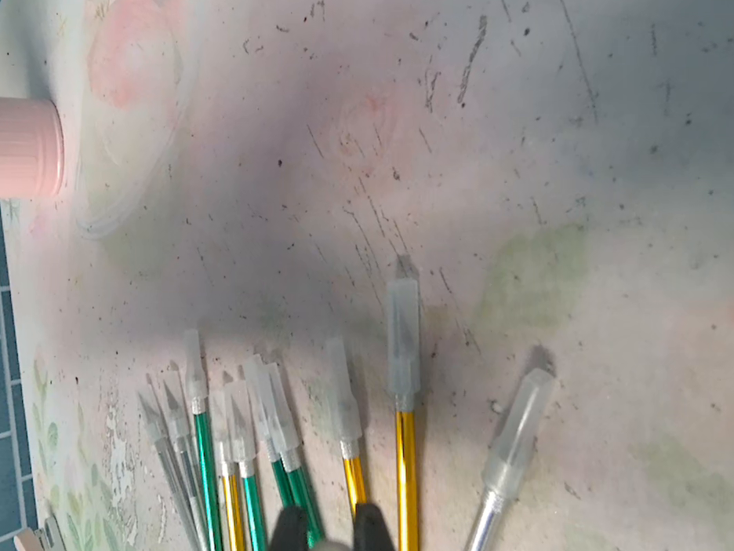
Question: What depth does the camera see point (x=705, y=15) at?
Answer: 13.9cm.

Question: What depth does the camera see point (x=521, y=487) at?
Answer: 19.4cm.

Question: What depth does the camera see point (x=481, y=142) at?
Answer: 18.5cm.

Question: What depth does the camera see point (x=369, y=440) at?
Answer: 24.2cm.

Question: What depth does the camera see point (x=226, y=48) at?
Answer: 27.6cm.

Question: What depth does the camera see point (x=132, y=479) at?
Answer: 44.0cm.

